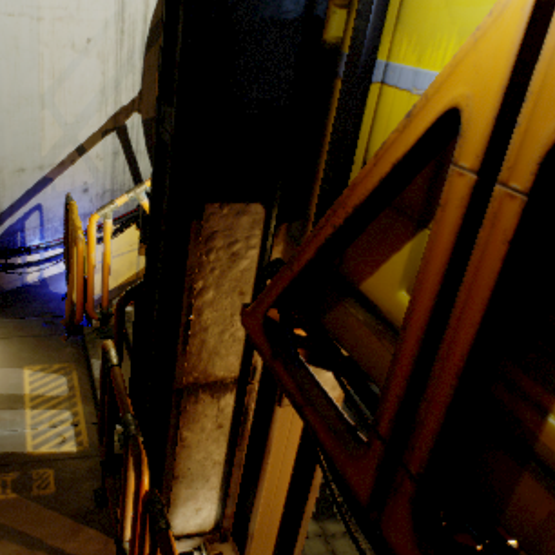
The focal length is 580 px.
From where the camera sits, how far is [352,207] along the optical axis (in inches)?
77.9

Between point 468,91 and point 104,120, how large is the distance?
22.5 ft

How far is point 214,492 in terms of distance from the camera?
162 inches

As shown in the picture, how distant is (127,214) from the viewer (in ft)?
28.0

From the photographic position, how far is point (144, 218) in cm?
884

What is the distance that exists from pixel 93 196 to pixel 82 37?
6.91 ft

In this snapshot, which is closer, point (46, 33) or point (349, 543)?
point (46, 33)

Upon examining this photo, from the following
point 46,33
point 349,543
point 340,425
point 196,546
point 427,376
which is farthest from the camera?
point 349,543

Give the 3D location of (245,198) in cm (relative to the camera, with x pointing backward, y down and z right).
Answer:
(-316, -43, -19)

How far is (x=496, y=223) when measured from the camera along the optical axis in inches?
57.2

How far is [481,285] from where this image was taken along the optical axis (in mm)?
1498

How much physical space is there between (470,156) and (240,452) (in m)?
2.92

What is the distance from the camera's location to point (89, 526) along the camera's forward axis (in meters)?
4.18

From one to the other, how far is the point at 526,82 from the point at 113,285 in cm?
812

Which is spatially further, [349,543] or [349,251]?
[349,543]

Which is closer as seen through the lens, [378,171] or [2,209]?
[378,171]

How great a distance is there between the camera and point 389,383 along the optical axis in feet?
6.02

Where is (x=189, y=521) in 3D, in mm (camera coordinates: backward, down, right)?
(-4146, 1764, -658)

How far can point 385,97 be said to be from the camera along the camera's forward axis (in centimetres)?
207

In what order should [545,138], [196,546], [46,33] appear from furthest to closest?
[46,33] > [196,546] > [545,138]

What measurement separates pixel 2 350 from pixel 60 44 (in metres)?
3.66

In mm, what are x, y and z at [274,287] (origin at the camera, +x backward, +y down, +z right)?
(-2535, 43, -32)

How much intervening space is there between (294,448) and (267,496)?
472mm
